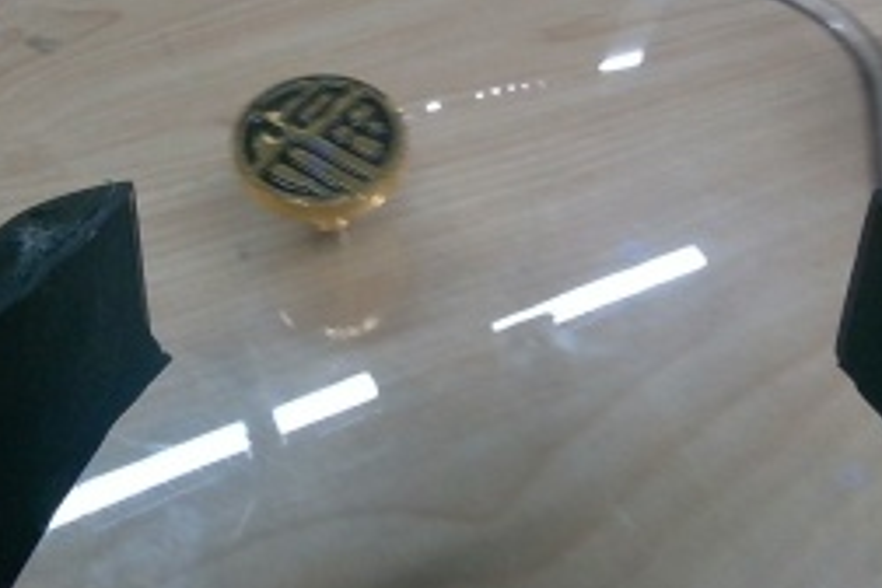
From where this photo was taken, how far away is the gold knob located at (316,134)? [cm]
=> I'd estimate 14.4 centimetres.
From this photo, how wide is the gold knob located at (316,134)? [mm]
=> 32 millimetres or so.
